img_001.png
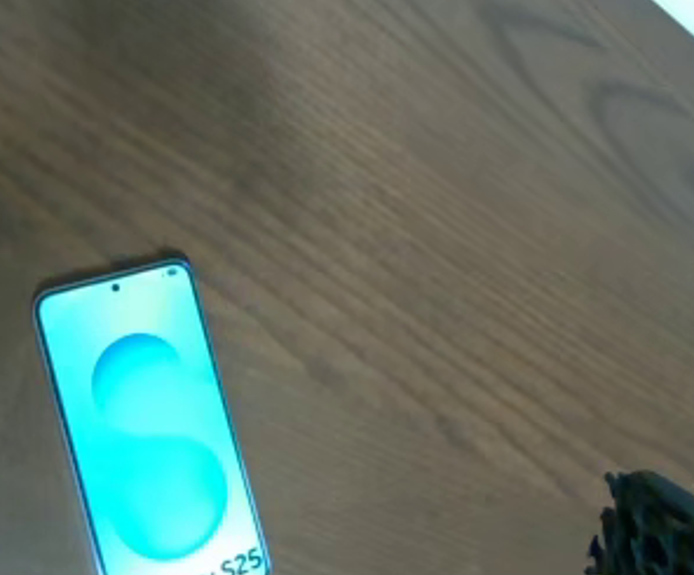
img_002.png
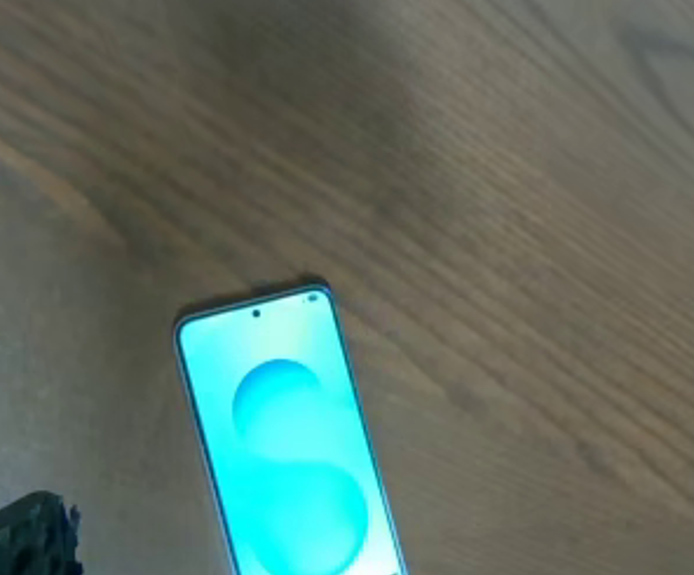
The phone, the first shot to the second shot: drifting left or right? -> right
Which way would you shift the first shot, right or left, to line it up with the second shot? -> right
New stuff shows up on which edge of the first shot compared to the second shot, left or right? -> right
